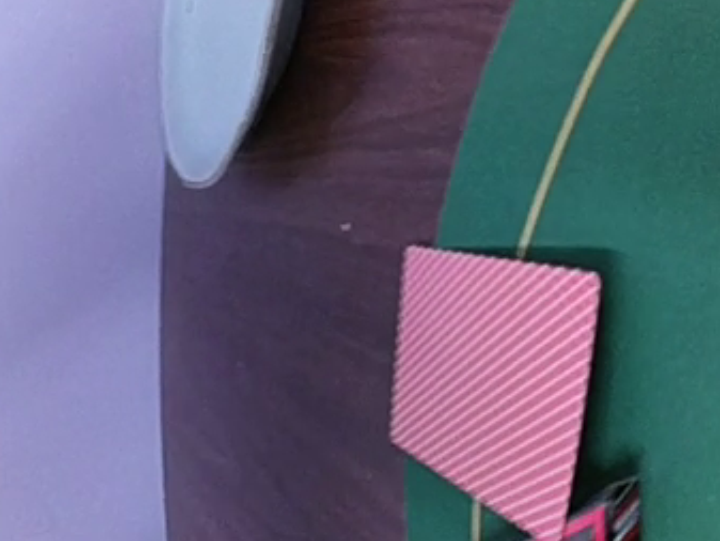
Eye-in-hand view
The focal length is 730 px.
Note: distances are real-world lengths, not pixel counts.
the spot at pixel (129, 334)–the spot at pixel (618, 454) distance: 46.2cm
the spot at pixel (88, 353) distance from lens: 53.7cm
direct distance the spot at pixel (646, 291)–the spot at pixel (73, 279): 46.8cm
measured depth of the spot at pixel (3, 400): 51.7cm
